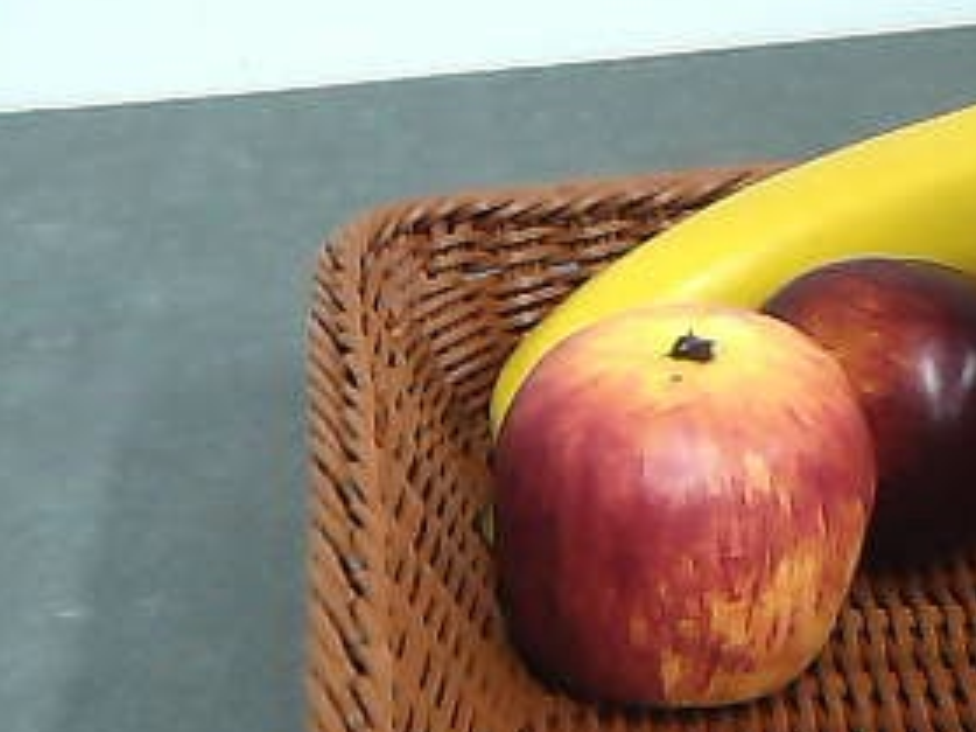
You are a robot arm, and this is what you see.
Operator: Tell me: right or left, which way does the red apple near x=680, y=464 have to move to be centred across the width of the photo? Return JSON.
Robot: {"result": "left"}
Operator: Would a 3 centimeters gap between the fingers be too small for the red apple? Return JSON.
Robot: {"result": true}
